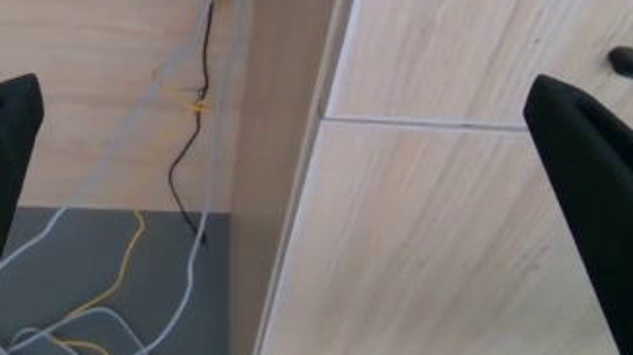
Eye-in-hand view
I'm wondering how far pixel (x=608, y=37) is from pixel (x=523, y=344). Answer in centimetres. Just the number.

41

how much deeper in the frame is pixel (x=402, y=319) than pixel (x=608, y=37)
Answer in centimetres. Just the number.

24

Is pixel (x=59, y=70) further back in the scene than pixel (x=519, y=194)?

Yes.

I'm trying to figure out how much farther back pixel (x=523, y=344) is than pixel (x=498, y=80). Any idea, in centimetres? Just the number.

29

Need depth of pixel (x=525, y=301) from the camera. Answer in centimetres. Just the number.

65

How far would I have to move to get from pixel (x=402, y=319) to pixel (x=519, y=194) in a straight line, in centimetres? Just the number.

20

